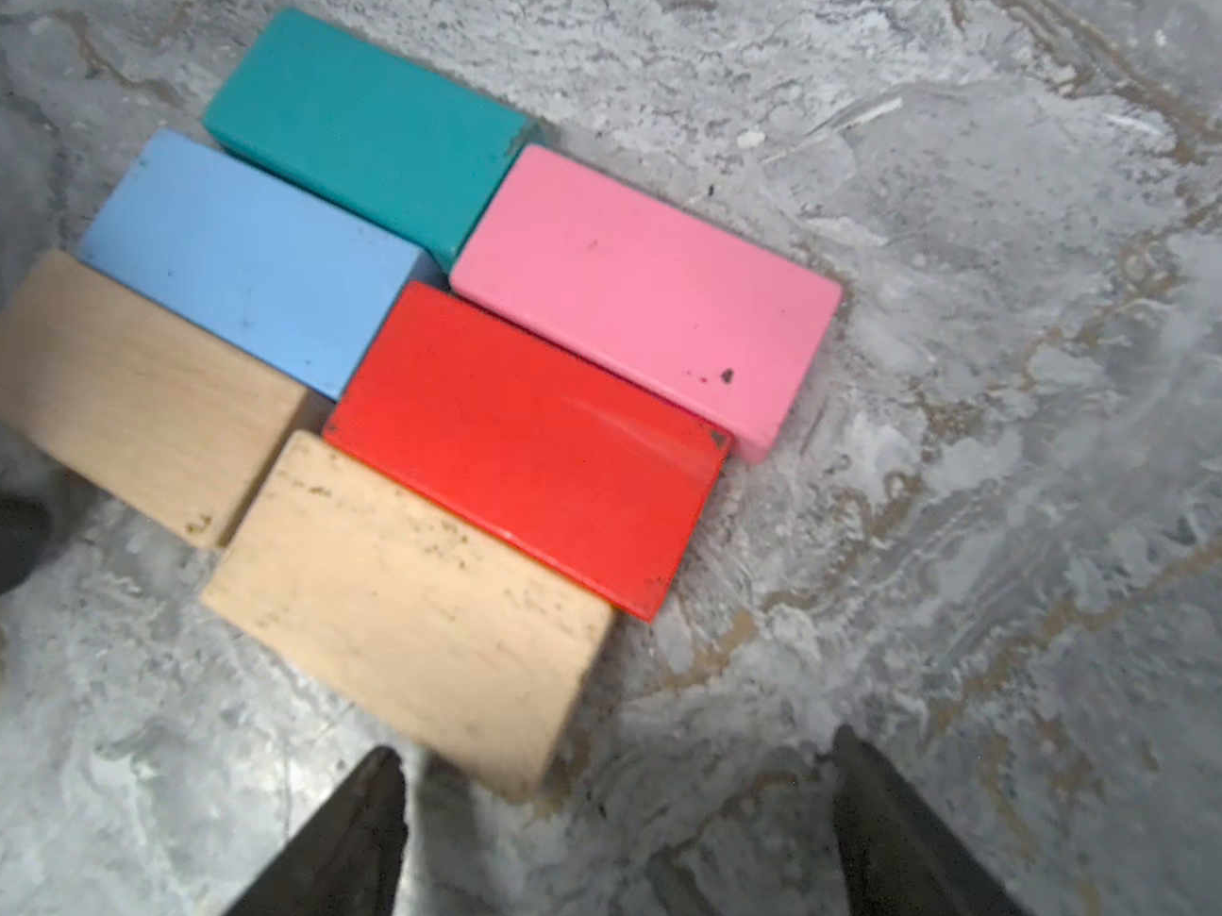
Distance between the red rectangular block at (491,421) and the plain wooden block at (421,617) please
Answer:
1.1 inches
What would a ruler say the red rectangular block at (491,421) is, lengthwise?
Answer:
2.3 inches
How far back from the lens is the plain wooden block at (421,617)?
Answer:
3.7 inches
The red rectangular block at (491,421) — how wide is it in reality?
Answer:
1.1 inches
